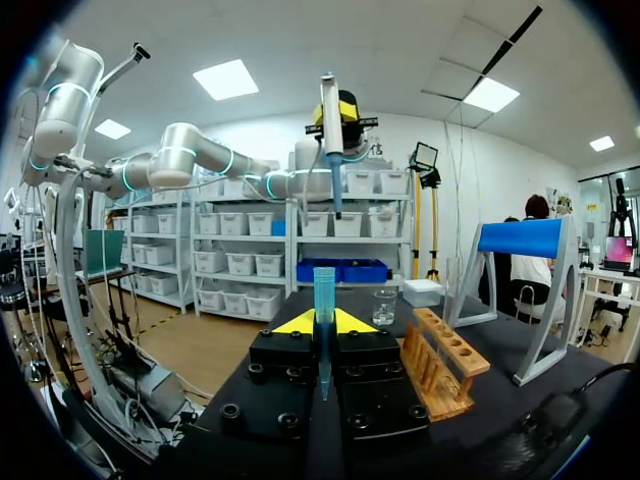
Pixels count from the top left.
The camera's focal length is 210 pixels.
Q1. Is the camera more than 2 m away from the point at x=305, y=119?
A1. Yes.

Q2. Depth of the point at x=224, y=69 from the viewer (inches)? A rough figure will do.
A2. Depth: 59 in.

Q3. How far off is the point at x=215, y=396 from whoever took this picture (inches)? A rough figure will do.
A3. Around 9 in.

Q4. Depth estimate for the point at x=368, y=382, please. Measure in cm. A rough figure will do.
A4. 7 cm or so.

